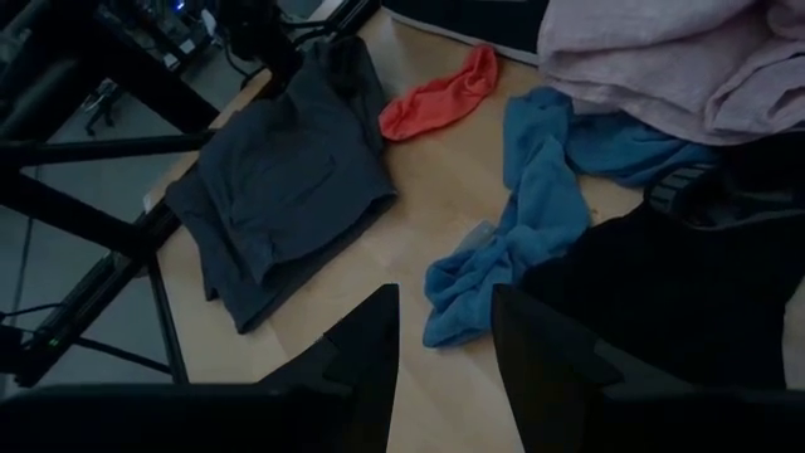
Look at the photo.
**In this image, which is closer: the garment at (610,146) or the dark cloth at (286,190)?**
the garment

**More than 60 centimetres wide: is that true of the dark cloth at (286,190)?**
no

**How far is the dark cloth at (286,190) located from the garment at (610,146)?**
Best guess: 13.3 inches.

